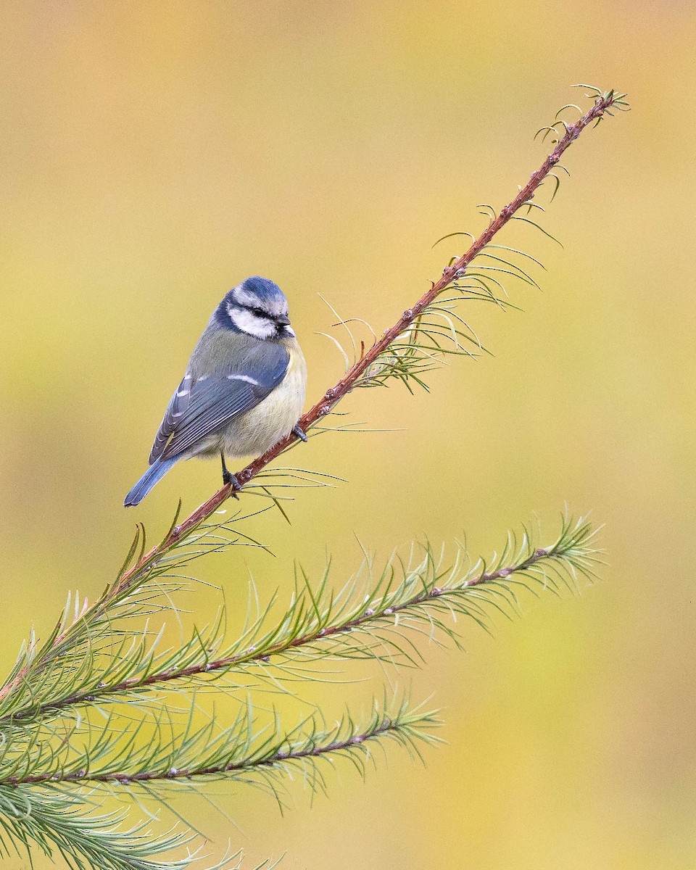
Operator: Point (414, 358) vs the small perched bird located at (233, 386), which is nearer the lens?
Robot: point (414, 358)
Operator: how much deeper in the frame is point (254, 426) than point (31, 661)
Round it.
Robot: 19 centimetres
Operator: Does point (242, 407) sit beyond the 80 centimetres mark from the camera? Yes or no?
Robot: no
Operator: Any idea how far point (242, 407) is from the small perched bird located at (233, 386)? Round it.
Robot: 1 centimetre
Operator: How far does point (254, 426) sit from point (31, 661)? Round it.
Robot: 21 centimetres
